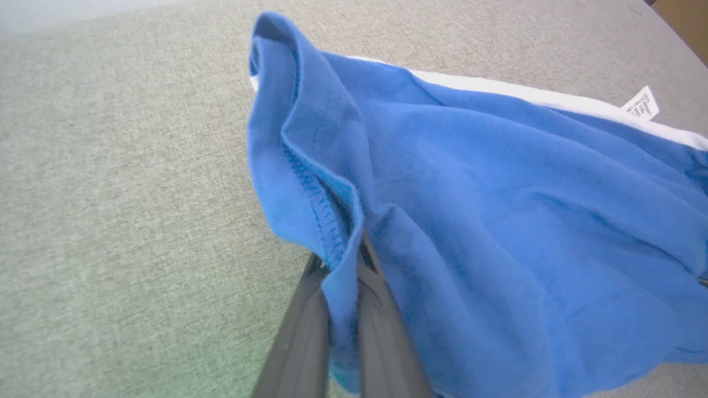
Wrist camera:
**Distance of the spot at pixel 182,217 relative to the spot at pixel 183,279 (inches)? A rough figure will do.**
1

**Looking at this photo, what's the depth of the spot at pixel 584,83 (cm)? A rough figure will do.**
22

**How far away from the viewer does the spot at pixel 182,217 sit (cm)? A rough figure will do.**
12

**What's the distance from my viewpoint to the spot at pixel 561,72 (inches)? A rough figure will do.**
9

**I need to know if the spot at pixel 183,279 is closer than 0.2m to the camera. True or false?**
True

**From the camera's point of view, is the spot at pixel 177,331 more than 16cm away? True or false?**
False

